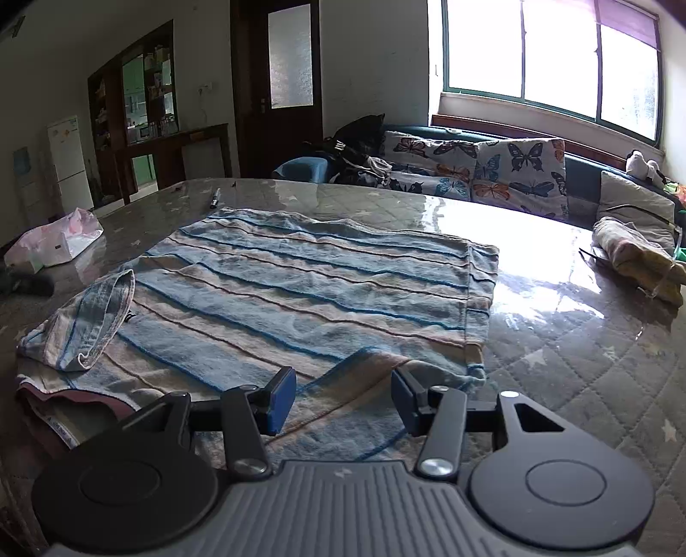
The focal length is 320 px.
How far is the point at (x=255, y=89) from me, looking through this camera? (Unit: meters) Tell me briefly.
Around 2.37 m.

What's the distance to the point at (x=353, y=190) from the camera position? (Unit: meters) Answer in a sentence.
I'd estimate 0.59 m.

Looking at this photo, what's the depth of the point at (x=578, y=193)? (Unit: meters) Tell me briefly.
Estimated at 1.47 m.

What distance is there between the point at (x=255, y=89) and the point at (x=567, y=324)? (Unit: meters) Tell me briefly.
Approximately 3.04 m.

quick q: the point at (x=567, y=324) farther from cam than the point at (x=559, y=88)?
No.

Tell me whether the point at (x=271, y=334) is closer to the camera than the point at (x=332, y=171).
Yes.

